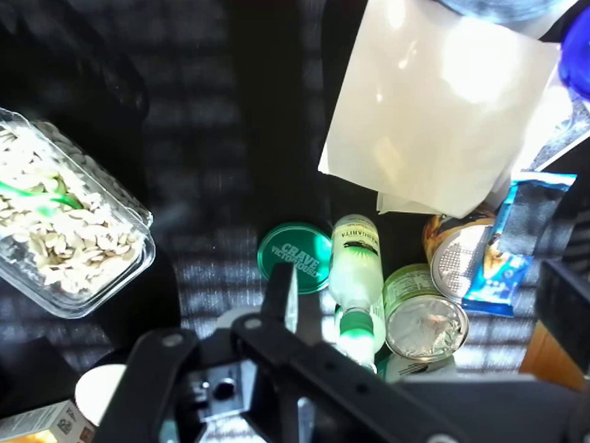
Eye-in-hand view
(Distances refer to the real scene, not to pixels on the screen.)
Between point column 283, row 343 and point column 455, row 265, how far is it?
I get 33.8 centimeters.
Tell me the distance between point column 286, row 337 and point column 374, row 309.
About 27.0 centimeters.
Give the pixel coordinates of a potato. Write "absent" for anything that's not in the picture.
absent
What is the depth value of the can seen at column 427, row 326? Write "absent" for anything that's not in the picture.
It's 45.0 centimeters away.
